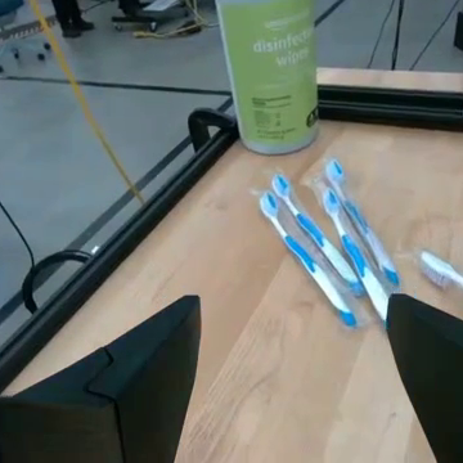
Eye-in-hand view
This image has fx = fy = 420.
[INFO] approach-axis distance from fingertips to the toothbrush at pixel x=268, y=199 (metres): 0.34
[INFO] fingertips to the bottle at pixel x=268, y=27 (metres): 0.40
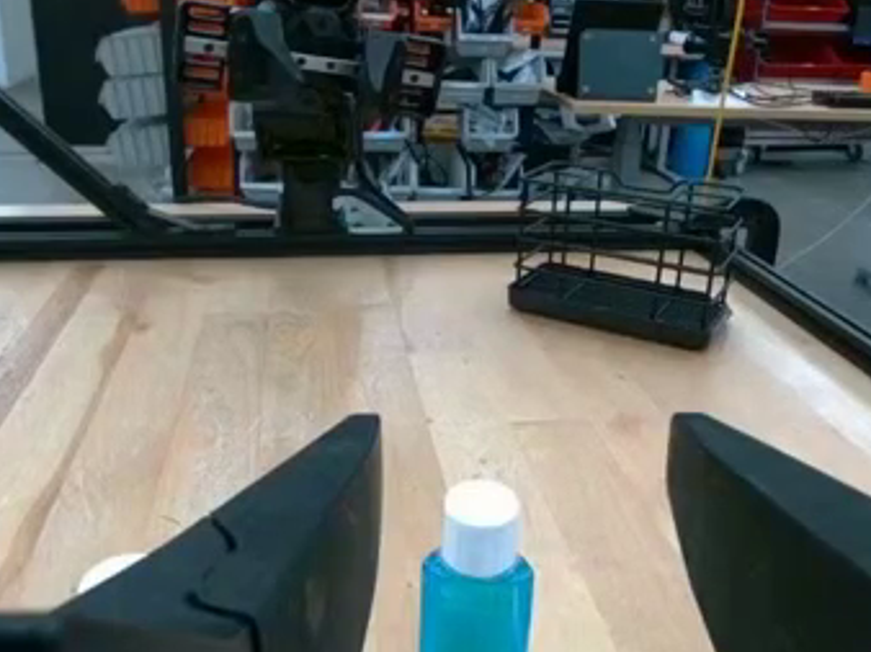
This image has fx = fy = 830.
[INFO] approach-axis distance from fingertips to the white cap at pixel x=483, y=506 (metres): 0.12
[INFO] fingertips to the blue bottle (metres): 0.16
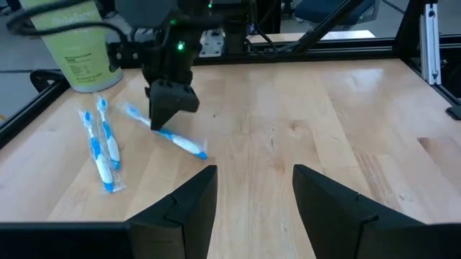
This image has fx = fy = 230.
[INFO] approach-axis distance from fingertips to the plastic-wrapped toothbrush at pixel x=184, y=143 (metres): 0.21
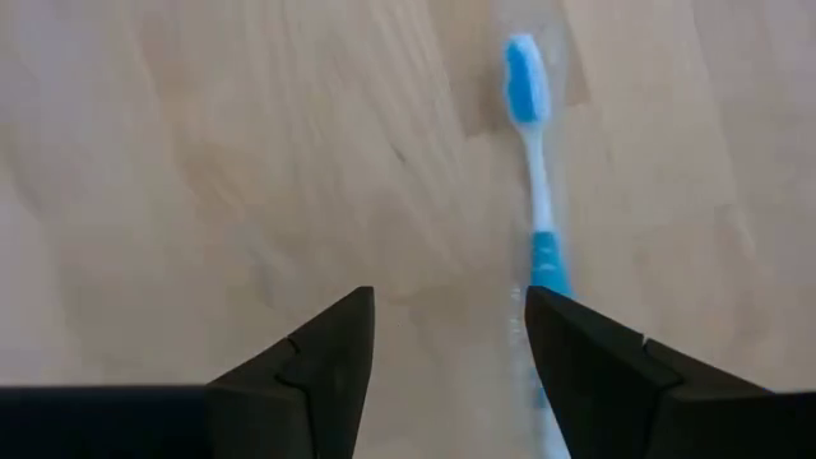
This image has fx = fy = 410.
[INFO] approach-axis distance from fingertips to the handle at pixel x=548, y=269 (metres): 0.03
